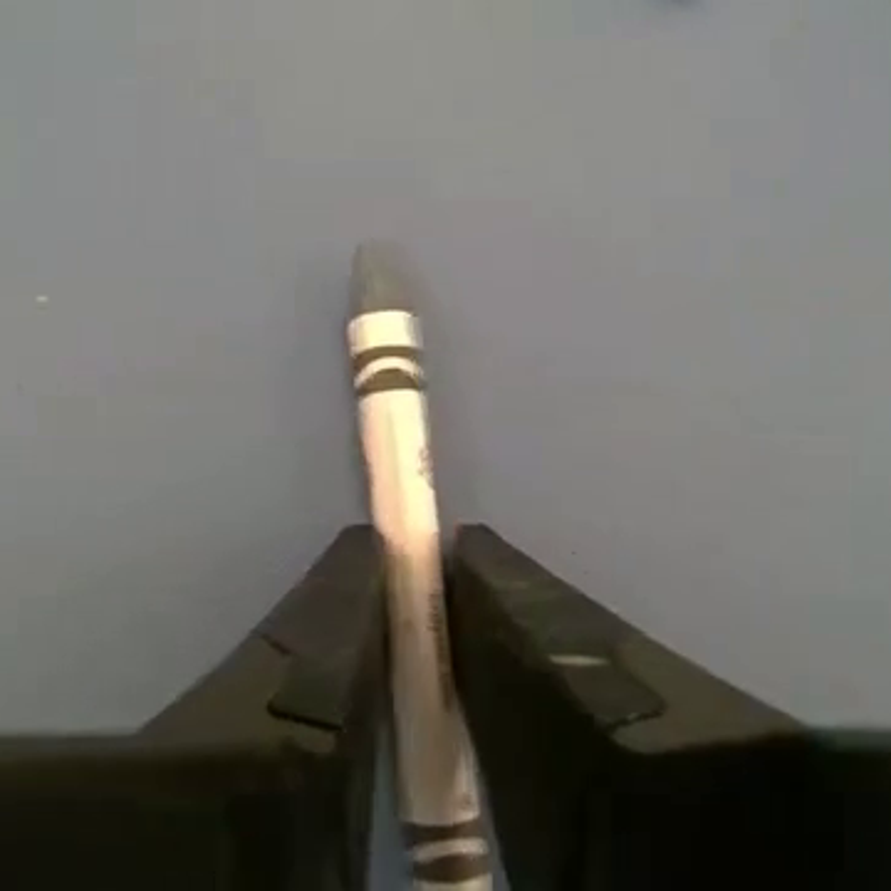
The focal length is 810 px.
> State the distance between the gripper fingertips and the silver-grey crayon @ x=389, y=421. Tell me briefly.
23mm.
